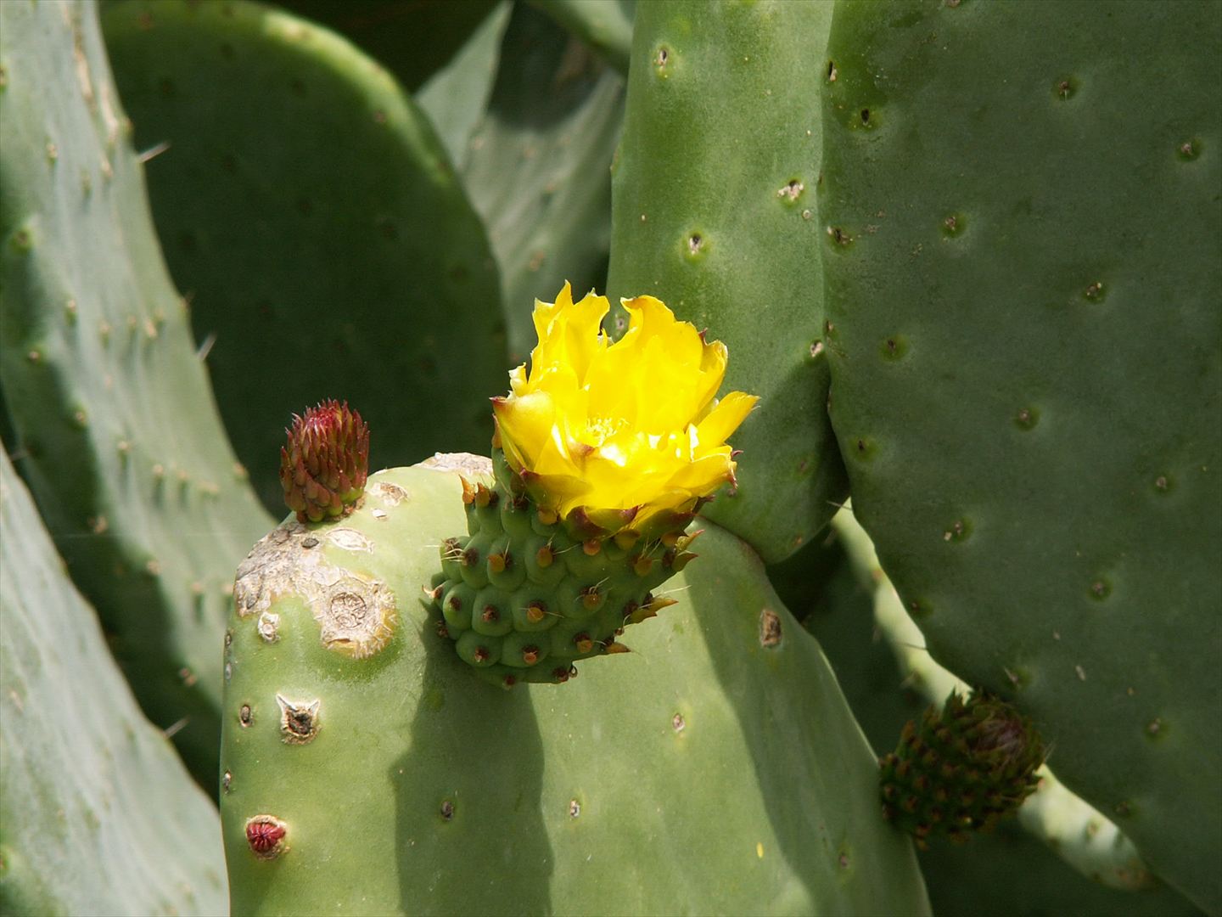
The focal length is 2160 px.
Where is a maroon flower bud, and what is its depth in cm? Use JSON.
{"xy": [324, 461], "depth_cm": 47.2}
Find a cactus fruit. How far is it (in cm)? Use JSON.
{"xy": [586, 489], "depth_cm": 44.1}
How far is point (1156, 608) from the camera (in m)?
0.586
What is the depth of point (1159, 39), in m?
0.526
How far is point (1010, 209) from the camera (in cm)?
54.5
